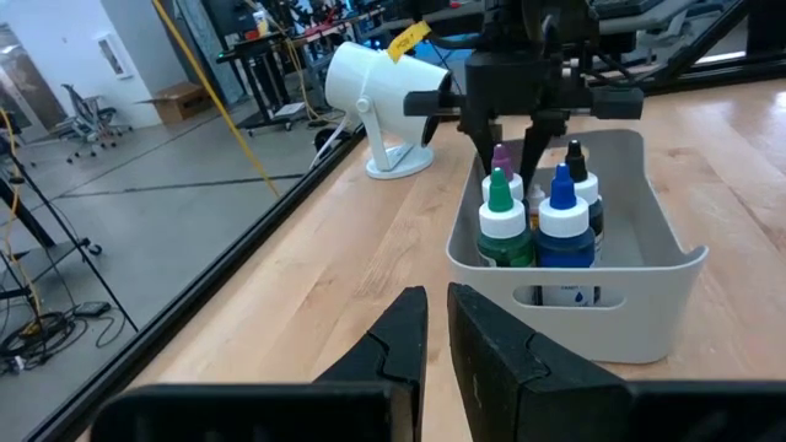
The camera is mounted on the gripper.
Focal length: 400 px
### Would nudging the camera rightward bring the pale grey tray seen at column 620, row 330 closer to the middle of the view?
yes

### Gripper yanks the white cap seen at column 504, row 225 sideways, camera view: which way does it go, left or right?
left

